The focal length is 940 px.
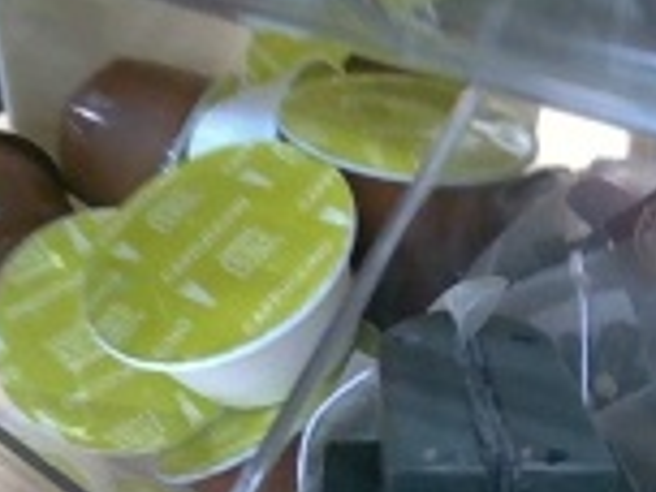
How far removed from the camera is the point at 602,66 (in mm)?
125

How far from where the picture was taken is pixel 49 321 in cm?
19.0

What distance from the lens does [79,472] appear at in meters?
0.162

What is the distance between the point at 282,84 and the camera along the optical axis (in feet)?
0.691

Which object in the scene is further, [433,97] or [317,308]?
[433,97]

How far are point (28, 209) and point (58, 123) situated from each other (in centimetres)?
3.4

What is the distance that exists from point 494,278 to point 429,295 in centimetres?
1.2

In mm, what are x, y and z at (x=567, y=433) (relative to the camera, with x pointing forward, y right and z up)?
(81, 21, -17)

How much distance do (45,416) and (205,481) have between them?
3.6cm

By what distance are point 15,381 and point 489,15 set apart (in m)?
0.113

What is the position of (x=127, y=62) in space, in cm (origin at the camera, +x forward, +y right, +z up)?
(23.9, -4.9, 4.5)

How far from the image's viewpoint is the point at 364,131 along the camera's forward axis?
0.182 meters

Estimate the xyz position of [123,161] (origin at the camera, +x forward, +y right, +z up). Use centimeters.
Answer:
(22.4, -4.7, 1.9)

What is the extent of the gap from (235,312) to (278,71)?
3.04 inches

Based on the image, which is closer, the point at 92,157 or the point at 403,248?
the point at 403,248

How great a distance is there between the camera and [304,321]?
6.14 inches

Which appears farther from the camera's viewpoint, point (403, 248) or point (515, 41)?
point (403, 248)

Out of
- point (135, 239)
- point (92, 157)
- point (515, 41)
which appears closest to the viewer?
point (515, 41)

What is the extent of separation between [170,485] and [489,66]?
0.087 metres

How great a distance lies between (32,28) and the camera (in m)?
0.236

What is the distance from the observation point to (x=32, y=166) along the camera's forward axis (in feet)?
0.742

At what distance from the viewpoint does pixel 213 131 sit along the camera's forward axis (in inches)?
8.40

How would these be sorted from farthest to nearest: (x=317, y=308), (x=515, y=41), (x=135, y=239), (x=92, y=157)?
(x=92, y=157)
(x=135, y=239)
(x=317, y=308)
(x=515, y=41)
